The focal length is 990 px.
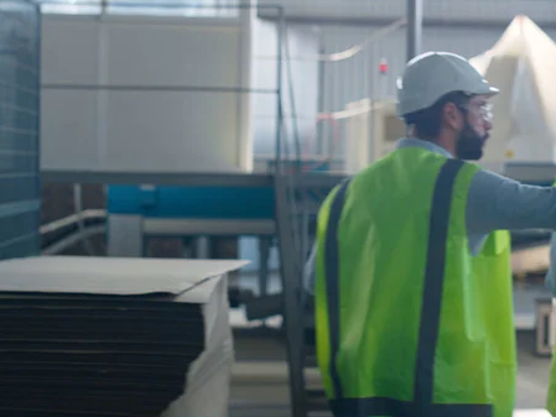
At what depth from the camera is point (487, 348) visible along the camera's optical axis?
7.76 feet

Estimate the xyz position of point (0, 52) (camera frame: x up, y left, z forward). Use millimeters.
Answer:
(541, 962, 3445)

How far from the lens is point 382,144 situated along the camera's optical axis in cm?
963

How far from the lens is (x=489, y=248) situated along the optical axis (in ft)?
8.01

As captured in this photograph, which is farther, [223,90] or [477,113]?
[223,90]

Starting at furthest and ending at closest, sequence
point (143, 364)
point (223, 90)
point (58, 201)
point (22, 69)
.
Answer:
point (58, 201) > point (223, 90) > point (22, 69) > point (143, 364)

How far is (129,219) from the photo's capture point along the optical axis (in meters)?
10.2

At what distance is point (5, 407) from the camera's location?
2.04 metres

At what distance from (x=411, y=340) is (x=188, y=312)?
599mm

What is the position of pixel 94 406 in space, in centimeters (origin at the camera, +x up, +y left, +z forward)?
(-41, 37, 203)

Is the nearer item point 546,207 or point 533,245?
point 546,207

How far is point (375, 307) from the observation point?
243 cm

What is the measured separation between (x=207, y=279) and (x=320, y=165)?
8.97 m

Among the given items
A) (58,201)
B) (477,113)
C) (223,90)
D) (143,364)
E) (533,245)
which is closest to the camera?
(143,364)

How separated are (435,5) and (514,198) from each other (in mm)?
17554

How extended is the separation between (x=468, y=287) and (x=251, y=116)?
655 centimetres

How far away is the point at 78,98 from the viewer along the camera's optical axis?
875 centimetres

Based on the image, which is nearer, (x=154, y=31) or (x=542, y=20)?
(x=154, y=31)

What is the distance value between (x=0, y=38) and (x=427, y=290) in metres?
1.88

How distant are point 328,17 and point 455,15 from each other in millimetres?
2516

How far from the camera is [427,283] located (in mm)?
2368

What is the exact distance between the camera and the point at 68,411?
2.03m

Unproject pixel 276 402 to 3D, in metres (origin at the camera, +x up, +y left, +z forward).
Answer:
(-1.55, 0.01, 7.88)
